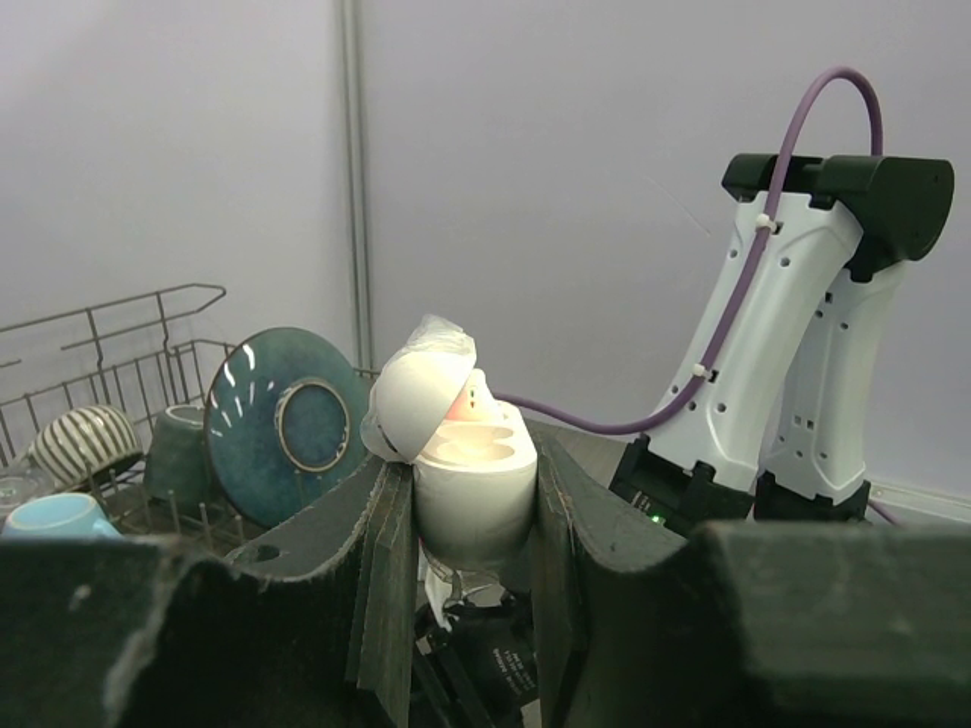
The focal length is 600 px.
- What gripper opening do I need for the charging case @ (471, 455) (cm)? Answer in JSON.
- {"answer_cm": 2.4}
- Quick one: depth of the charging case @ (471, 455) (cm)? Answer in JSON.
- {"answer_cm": 11.6}
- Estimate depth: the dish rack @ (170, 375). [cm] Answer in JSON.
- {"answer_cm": 77.0}
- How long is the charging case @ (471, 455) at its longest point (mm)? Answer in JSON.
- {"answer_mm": 45}
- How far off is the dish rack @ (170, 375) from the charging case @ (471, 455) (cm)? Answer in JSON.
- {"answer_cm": 77.1}
